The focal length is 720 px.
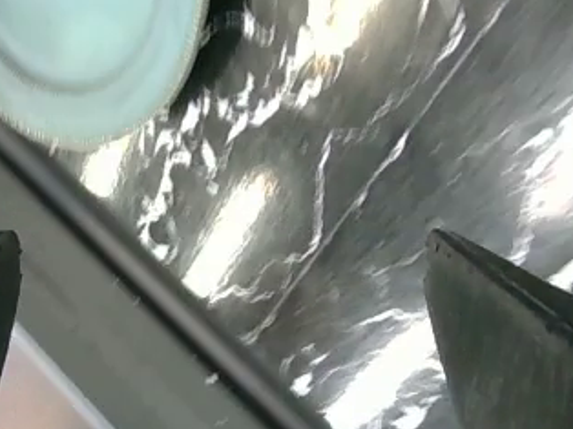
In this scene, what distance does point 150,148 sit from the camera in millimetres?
359

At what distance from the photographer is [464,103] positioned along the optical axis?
0.26 metres

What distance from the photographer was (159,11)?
0.30 m

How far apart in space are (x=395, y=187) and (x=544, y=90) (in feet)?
0.23

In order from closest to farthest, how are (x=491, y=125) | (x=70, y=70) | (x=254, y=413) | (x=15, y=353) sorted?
1. (x=491, y=125)
2. (x=70, y=70)
3. (x=254, y=413)
4. (x=15, y=353)

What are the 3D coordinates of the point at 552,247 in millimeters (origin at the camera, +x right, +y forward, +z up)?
(94, 265, -11)

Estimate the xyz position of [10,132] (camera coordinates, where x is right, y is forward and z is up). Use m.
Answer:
(-0.169, 0.422, 0.050)

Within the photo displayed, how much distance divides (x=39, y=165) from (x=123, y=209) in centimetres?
6.9

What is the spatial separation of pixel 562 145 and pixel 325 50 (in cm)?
9.4

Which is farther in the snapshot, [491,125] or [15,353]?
[15,353]

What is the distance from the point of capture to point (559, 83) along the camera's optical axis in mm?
239

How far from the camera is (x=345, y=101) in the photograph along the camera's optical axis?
28.6cm

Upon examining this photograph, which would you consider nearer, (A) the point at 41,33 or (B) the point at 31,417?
(A) the point at 41,33

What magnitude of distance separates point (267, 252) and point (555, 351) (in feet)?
0.83

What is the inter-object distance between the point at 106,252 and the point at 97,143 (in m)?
0.09

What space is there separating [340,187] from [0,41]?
20.9 cm

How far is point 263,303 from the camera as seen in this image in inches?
14.16

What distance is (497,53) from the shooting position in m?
0.24

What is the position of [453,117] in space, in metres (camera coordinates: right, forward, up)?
(0.060, 0.264, 0.036)

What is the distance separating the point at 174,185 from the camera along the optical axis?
36.0 centimetres

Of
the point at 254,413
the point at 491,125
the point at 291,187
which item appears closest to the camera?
the point at 491,125

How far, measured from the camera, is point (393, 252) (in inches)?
11.97

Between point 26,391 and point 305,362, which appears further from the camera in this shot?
point 26,391
